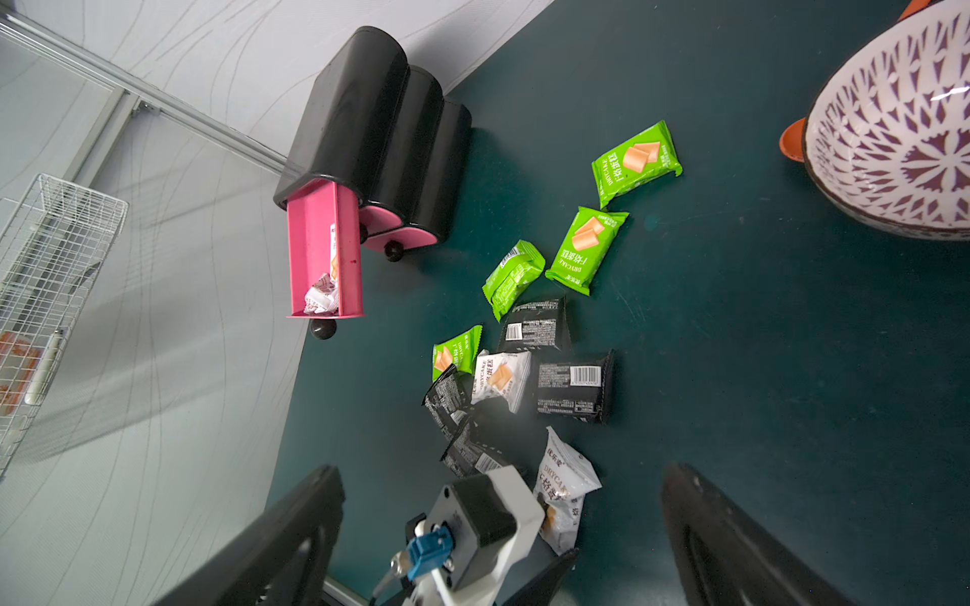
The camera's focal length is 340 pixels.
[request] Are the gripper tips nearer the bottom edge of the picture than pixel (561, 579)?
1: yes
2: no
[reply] 2
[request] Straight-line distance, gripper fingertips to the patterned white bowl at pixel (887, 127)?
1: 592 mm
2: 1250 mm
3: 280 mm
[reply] 3
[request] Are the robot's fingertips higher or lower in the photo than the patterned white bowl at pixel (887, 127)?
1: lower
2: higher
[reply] 1
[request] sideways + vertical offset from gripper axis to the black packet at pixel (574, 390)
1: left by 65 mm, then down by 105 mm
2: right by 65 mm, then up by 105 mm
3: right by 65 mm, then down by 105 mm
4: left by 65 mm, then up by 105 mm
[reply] 3
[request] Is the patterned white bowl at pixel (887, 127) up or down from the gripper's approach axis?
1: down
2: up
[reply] 2
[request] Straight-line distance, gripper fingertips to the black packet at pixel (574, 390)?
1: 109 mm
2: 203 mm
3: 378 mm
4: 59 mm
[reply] 2
